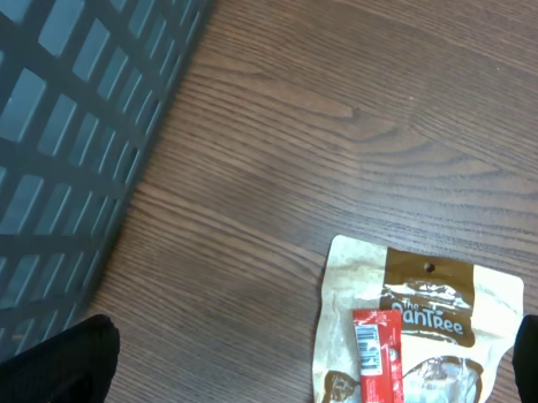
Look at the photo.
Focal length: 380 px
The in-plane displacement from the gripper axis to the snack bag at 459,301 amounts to 11.1 cm to the right and 11.4 cm down.
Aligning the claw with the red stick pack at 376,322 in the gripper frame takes 4.6 cm to the right and 11.6 cm down.
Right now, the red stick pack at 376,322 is 17.8 cm from the gripper tips.
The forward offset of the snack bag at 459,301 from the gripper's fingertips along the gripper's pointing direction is 14.7 cm.
